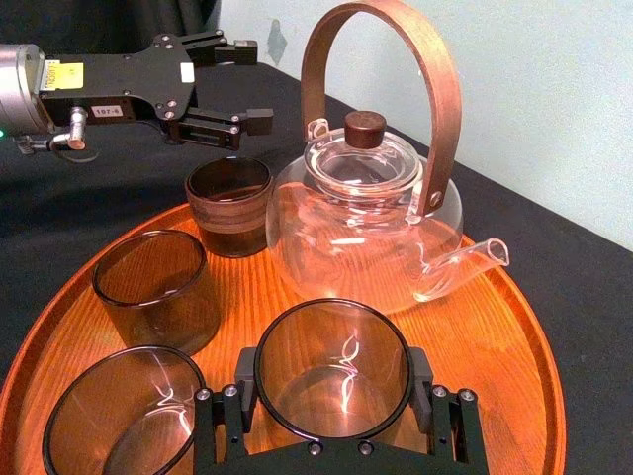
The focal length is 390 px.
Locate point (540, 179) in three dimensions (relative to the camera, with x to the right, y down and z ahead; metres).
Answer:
(0.227, -0.065, 0.395)

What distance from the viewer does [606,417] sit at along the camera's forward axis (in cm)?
22.7

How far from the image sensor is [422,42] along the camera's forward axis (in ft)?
0.611

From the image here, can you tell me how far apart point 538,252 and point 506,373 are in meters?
0.137

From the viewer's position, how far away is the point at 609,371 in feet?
0.816

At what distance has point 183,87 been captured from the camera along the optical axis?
270 mm

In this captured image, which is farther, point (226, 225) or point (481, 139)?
point (481, 139)

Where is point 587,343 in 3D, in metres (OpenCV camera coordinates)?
(0.184, 0.069, 0.265)

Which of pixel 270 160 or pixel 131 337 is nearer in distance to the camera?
pixel 131 337

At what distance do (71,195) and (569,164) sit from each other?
1.647 feet

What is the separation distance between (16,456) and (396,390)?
205 mm

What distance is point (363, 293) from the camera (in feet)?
0.845

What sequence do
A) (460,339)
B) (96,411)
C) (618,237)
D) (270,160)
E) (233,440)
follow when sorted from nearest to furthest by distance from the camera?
(233,440) < (96,411) < (460,339) < (618,237) < (270,160)

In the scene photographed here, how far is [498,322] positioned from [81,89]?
1.072 feet

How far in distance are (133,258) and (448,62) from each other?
0.226 meters

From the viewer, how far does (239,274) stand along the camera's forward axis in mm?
312

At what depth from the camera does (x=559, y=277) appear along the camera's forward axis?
12.30 inches

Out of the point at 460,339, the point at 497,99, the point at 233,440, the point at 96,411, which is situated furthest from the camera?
the point at 497,99

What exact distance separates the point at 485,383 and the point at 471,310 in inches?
2.28

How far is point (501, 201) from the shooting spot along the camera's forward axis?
39.4 cm

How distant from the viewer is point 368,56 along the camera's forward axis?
0.527 meters

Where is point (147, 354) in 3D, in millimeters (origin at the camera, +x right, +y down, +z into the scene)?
(-85, 56, 193)

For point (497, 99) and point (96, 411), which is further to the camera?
point (497, 99)
